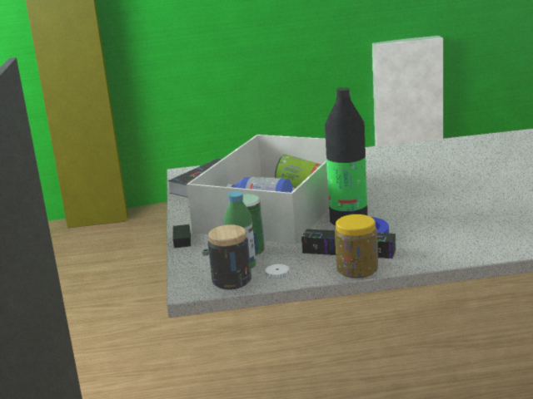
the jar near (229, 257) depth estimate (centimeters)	156
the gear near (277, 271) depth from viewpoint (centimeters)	163
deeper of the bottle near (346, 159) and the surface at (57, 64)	surface at (57, 64)
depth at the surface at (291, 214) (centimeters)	174
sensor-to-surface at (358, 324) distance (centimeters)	311
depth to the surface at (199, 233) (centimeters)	187
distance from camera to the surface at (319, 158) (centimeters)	209
